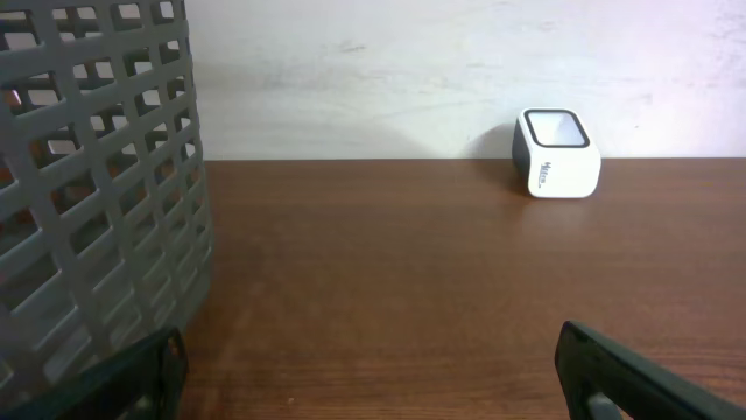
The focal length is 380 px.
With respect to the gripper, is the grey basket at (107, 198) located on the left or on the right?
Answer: left
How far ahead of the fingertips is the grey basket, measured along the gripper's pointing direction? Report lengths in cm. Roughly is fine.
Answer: 11
